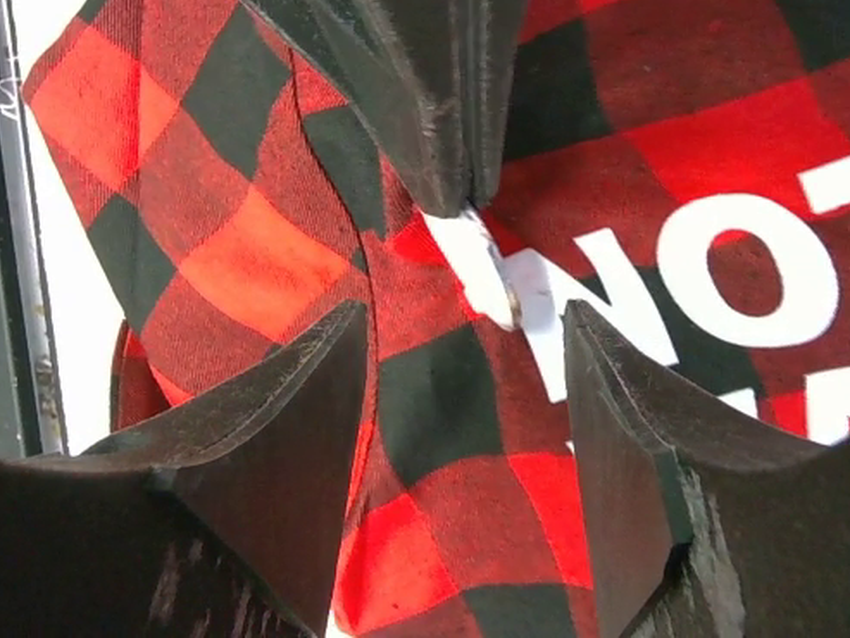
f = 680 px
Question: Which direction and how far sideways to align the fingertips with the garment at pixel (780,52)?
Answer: right: 7.0 centimetres

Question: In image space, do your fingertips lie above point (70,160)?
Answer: no

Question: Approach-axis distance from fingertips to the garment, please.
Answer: 4.3 centimetres

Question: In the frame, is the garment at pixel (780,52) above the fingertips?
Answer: yes

